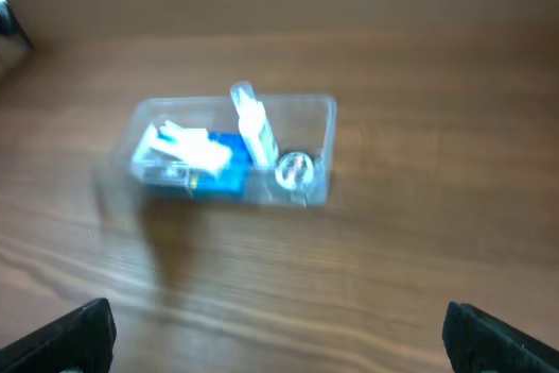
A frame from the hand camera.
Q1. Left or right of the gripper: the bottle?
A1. Left

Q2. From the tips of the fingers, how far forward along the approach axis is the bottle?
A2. 39.4 centimetres

